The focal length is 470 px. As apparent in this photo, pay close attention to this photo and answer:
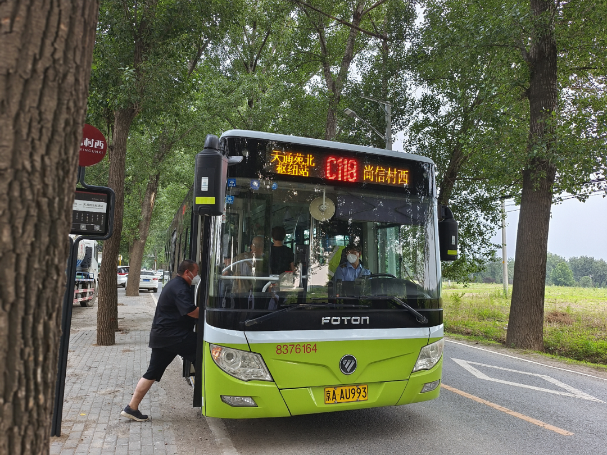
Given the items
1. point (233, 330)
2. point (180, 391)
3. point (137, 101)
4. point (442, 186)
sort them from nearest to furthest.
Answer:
point (233, 330), point (180, 391), point (137, 101), point (442, 186)

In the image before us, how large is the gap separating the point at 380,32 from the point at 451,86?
5819 mm

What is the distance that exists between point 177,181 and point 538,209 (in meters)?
19.4

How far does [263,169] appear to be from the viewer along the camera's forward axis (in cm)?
444

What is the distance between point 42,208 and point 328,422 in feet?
14.2

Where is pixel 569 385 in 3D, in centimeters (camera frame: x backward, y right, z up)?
(-742, 422, -252)

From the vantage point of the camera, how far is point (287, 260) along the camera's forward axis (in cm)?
429

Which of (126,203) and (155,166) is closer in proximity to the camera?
(155,166)

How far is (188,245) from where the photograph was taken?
7.22 metres

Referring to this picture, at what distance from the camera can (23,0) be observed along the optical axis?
5.73ft

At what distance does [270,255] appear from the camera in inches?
167

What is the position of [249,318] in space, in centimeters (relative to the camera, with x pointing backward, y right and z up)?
(-409, -47, -80)

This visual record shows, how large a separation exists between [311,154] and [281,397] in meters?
2.30

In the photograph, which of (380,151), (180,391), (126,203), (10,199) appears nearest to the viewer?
(10,199)

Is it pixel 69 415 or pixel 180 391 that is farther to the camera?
pixel 180 391

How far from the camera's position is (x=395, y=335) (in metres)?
4.55

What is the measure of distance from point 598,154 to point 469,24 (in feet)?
15.3

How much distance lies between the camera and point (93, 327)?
13.0 meters

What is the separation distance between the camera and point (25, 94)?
1.73 meters

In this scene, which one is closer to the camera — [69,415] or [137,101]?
[69,415]

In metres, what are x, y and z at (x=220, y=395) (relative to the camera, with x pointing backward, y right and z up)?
(-4.07, -0.73, -1.47)

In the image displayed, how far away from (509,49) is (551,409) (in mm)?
9123

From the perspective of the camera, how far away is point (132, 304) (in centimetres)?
2016
